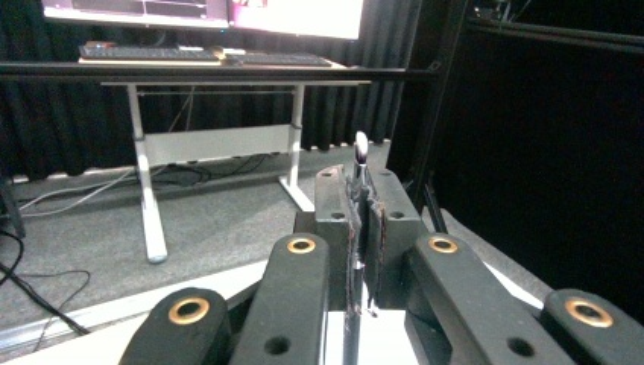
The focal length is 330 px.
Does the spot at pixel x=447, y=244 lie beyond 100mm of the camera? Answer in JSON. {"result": false}
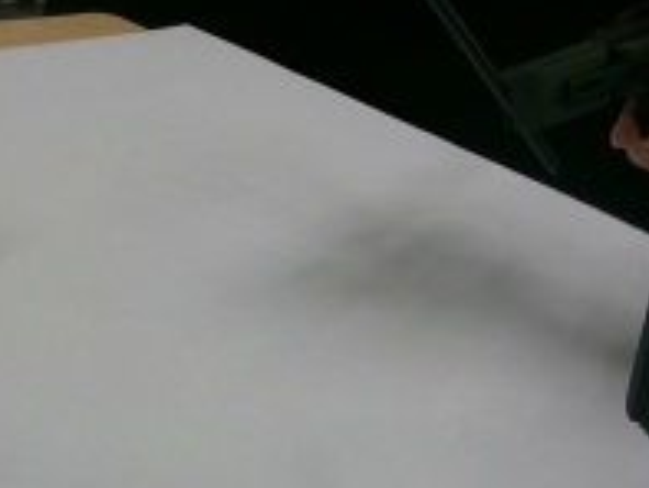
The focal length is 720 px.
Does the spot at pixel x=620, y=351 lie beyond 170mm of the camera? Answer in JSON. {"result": true}
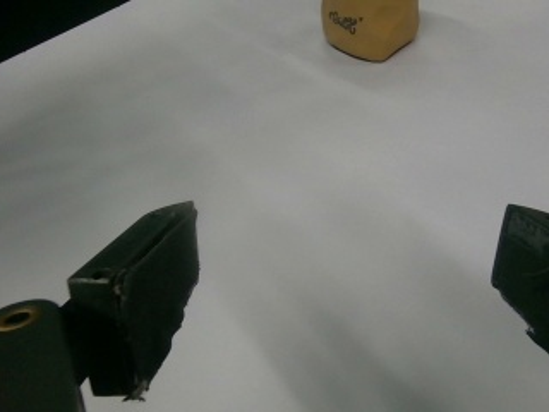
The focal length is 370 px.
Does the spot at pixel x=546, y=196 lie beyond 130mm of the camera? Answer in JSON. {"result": true}
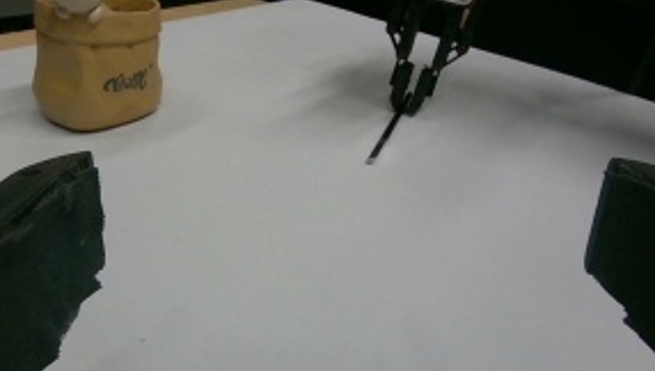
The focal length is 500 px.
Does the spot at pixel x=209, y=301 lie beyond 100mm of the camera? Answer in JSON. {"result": true}
